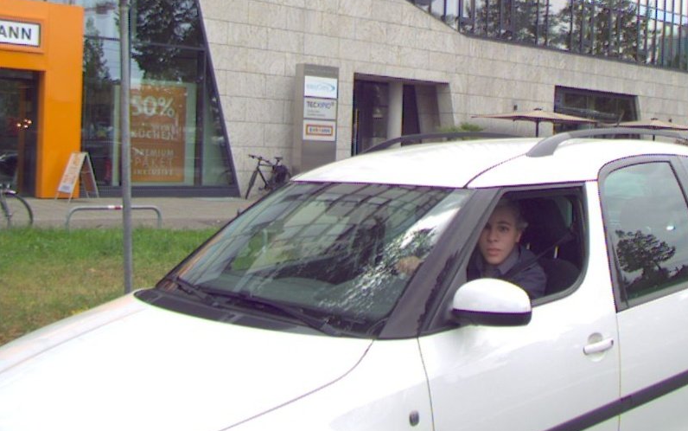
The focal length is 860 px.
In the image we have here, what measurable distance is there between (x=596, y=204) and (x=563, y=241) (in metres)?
0.27

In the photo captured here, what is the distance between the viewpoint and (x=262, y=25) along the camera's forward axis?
2183cm

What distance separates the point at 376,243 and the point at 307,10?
62.9 ft

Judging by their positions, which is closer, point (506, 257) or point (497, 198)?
point (497, 198)

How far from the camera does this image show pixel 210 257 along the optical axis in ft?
12.3

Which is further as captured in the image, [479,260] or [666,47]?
[666,47]

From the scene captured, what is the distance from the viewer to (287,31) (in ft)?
73.4

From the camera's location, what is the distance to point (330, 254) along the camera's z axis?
4.17m

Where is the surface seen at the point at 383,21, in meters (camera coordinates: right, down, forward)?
(1.15, -5.41, 24.50)

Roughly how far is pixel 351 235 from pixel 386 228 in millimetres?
199

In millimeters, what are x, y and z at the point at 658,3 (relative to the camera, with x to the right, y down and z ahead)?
(12673, -8201, 34066)

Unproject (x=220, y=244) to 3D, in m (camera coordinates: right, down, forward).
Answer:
(-0.53, 0.12, 3.73)

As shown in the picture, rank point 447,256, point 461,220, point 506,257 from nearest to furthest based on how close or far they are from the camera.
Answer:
point 461,220 → point 447,256 → point 506,257

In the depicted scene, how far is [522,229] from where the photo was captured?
3531mm

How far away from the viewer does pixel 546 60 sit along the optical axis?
29524 millimetres

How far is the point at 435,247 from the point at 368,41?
67.5 feet

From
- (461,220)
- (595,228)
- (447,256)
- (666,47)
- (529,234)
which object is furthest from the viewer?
(666,47)

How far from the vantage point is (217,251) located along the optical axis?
12.1ft

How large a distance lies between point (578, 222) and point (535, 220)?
192 millimetres

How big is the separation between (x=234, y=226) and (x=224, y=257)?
0.17 metres

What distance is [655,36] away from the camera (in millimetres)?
34230

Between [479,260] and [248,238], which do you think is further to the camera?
[479,260]

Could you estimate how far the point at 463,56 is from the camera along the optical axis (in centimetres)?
2678
